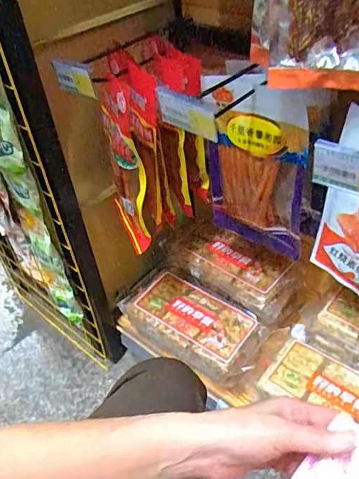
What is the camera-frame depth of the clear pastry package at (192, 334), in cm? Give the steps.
Edges: (122, 299), (251, 367)
Physical span across the view ≈ 29.3 cm
Span in pixels = √((251 - 122)² + (367 - 299)²) = 146 px
Focal length ≈ 420 px
Distance = focal length · physical span / span in pixels = 420 · 29.3 / 146 = 84.3 cm
